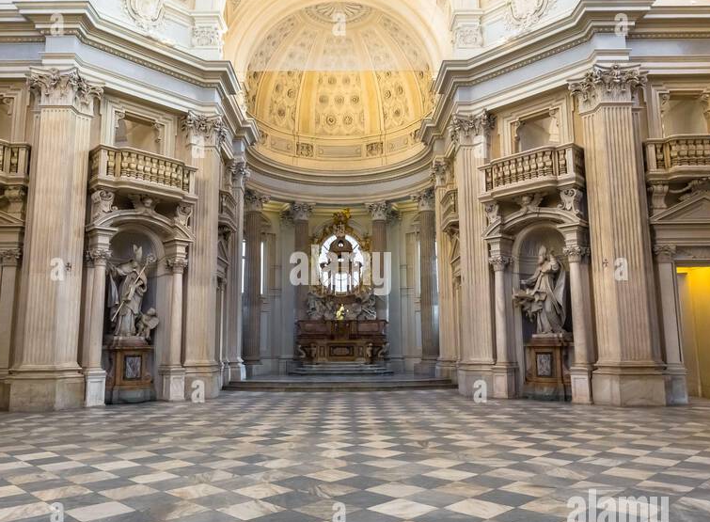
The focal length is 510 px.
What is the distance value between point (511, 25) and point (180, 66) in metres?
9.73

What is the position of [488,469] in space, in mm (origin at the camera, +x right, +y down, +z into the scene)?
(1370, 2170, 5120)

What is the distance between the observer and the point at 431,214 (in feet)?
74.7

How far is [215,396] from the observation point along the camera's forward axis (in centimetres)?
1424

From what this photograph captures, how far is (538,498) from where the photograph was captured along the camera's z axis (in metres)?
4.08

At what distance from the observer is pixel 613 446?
6.43 m

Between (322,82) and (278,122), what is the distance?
2.90 m

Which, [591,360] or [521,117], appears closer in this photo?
[591,360]

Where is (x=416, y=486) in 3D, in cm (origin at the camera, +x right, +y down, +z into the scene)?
(55, 206, 446)

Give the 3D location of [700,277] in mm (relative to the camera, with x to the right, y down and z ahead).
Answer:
(9862, 574, 15009)

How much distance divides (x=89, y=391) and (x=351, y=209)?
15.6 meters

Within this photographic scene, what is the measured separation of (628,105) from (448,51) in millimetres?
7735

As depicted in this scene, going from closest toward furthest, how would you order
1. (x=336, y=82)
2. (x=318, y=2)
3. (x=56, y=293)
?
(x=56, y=293) < (x=318, y=2) < (x=336, y=82)

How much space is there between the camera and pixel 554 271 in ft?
45.0

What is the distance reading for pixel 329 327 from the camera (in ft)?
73.8

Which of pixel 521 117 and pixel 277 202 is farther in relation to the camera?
pixel 277 202

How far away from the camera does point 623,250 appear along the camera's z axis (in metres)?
12.5

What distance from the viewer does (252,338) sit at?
2202cm

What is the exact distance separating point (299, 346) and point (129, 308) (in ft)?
33.5

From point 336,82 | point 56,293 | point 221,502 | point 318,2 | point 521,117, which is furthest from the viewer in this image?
point 336,82

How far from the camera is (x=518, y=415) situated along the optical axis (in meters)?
9.82

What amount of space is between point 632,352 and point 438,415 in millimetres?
5297
